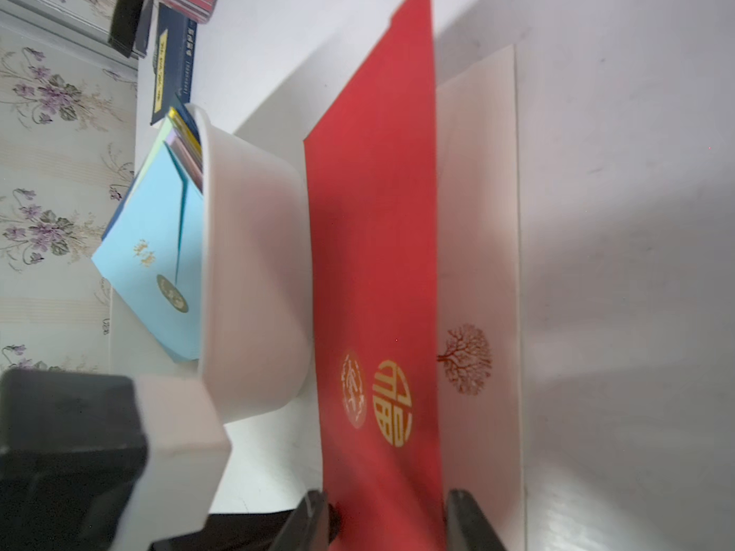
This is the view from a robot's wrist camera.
tool tip to the tree seal at pixel column 468, row 360 along axis - 4.8 centimetres
required lateral move for the tree seal at pixel column 468, row 360 - right
